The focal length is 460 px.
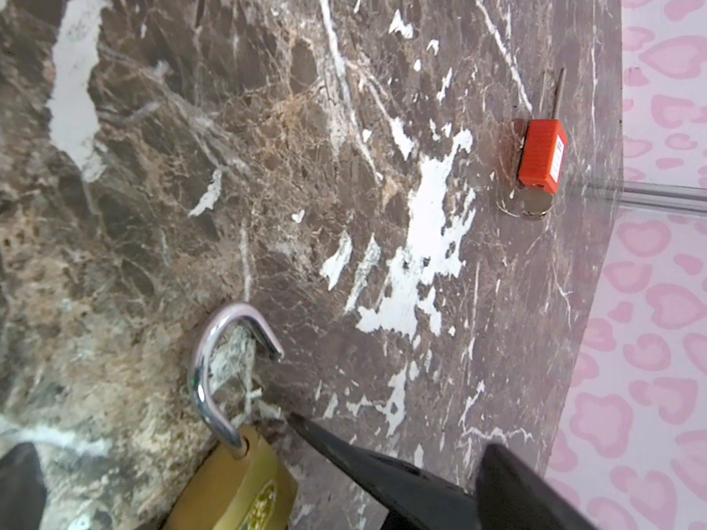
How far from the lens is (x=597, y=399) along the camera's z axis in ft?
2.858

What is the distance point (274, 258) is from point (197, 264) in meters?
0.036

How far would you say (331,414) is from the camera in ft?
0.754

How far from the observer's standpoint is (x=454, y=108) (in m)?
0.273

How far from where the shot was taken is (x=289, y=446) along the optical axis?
0.206 meters

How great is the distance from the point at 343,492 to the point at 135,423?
150 millimetres

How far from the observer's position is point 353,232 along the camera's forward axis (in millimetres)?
212

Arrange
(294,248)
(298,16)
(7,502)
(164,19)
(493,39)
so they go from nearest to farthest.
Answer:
(7,502)
(164,19)
(298,16)
(294,248)
(493,39)

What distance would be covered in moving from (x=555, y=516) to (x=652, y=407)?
0.874 m

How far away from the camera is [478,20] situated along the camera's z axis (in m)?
0.278

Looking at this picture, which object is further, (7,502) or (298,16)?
(298,16)

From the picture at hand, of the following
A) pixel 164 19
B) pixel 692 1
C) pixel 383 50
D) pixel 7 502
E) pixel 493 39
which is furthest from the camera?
pixel 692 1

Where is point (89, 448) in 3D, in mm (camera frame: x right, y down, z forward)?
(-73, 48, 122)

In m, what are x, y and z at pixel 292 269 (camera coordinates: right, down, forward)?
(-0.025, 0.001, 0.181)

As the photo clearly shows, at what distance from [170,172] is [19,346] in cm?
5.6

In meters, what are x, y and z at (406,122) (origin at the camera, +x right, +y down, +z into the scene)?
(0.024, -0.066, 0.231)

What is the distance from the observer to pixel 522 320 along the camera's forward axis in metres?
0.497

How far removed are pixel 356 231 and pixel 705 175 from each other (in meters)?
0.871

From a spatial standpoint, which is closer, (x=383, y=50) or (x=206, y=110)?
(x=206, y=110)

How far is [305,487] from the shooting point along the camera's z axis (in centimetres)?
22.5

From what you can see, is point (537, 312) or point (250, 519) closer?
point (250, 519)

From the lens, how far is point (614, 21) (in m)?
0.591

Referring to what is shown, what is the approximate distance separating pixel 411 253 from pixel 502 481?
0.573ft
